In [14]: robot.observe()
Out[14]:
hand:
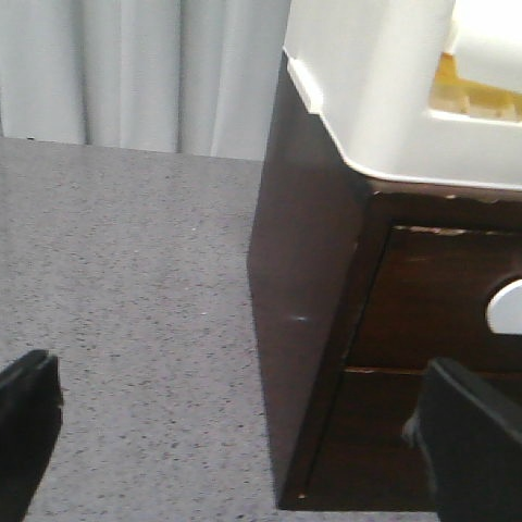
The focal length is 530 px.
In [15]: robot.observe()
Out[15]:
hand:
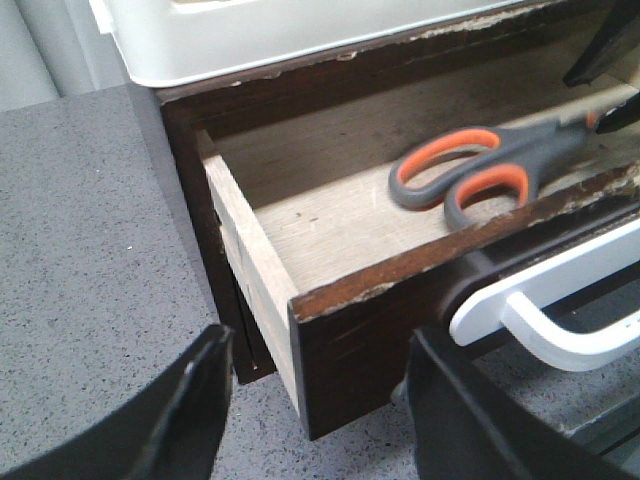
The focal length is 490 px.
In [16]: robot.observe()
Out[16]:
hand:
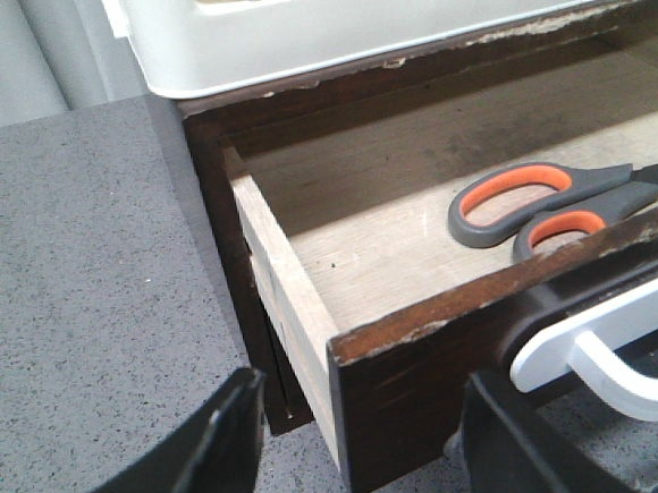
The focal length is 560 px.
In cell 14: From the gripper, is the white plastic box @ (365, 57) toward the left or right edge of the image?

right

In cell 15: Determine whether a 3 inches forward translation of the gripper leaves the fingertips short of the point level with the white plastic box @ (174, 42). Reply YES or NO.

YES

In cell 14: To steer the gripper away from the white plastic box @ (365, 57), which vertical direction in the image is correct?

down

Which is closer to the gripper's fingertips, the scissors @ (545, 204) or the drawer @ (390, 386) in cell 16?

drawer

